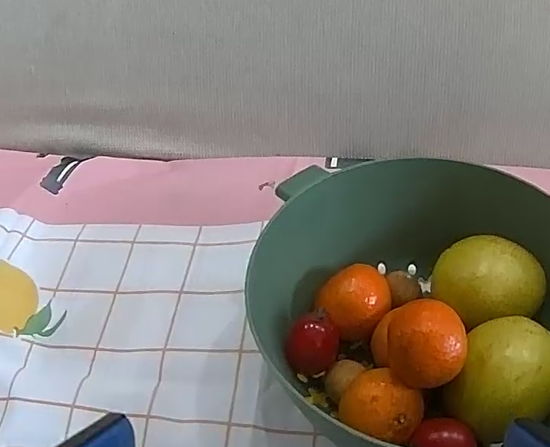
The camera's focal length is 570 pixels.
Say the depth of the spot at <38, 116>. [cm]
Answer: 55.3
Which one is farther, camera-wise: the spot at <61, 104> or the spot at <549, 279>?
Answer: spot at <61, 104>
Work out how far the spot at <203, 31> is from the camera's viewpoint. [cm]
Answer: 50.1
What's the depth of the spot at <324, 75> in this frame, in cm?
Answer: 49.8
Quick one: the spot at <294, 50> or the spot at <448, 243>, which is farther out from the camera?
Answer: spot at <294, 50>
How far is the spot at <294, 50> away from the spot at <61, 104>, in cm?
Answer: 23.7
